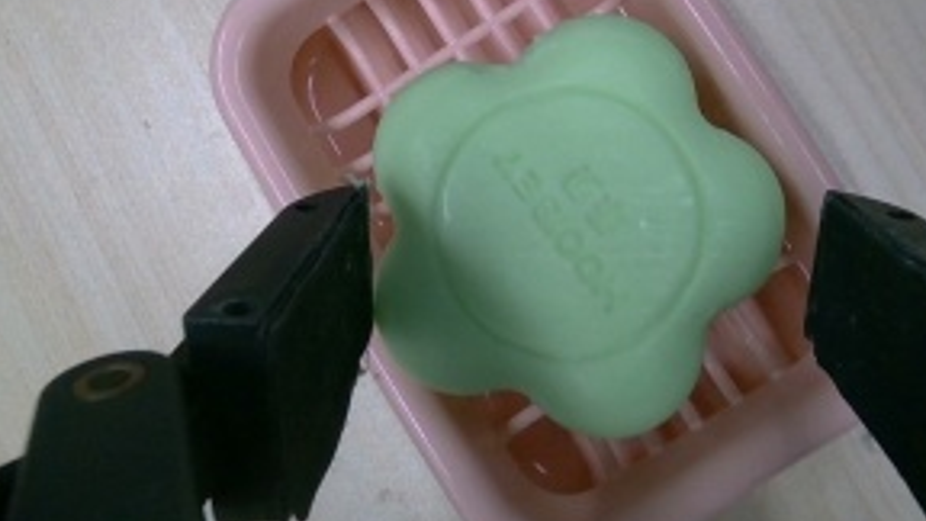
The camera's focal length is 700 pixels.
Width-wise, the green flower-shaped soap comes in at 6 cm.
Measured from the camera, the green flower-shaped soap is 10 cm away.
